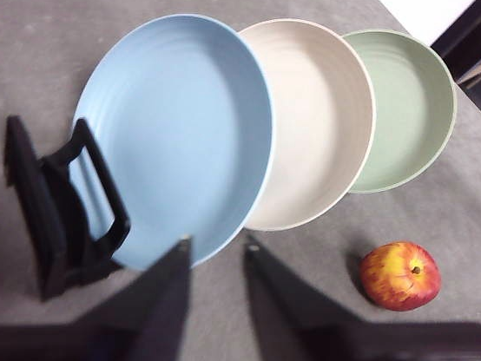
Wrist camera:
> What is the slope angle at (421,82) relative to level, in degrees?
79
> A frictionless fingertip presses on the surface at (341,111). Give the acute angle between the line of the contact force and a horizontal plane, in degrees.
6
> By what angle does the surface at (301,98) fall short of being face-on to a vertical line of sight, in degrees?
65
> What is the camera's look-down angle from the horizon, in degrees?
45
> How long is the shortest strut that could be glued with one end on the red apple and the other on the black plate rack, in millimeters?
260
